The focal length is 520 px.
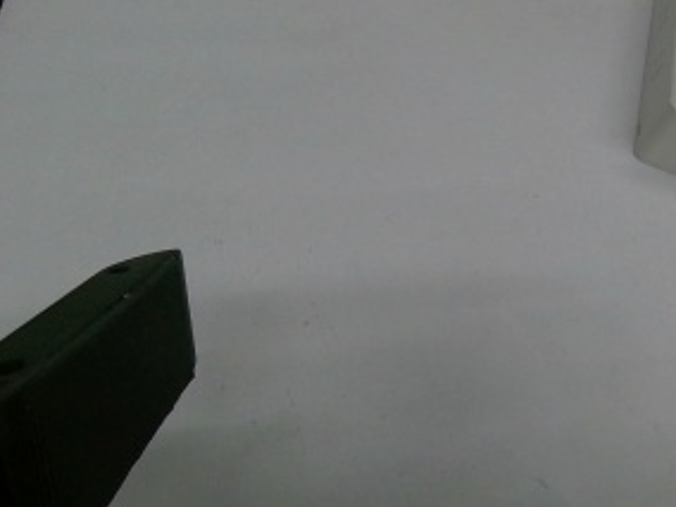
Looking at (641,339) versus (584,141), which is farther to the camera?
(584,141)

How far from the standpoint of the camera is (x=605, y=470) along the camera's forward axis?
0.115 meters

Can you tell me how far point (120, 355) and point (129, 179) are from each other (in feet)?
0.324

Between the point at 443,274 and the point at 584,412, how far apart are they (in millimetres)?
52

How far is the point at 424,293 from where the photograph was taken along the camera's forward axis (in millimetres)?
142

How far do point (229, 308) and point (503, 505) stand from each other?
0.267 ft

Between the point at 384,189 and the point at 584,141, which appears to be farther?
the point at 584,141

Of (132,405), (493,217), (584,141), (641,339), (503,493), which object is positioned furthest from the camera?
(584,141)

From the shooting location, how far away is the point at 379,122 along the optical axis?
18.2 cm

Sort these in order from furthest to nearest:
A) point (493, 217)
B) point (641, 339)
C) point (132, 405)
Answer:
point (493, 217), point (641, 339), point (132, 405)

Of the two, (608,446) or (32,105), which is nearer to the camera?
(608,446)

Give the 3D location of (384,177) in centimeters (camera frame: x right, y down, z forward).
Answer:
(1.5, -2.5, 16.7)

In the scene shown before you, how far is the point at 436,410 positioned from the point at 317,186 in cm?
7.7

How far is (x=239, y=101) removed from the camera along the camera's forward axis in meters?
0.183

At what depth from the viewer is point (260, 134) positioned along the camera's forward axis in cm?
17.4

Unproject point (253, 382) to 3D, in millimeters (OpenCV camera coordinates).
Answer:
(-20, 31, 126)

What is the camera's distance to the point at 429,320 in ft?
0.449

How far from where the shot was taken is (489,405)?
123 mm

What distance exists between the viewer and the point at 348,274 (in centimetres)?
14.4

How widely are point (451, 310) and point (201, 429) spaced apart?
0.069 m

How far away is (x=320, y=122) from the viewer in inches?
7.06

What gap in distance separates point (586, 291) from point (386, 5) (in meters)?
0.155

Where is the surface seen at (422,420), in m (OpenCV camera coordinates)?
(0.020, 0.040, 0.121)
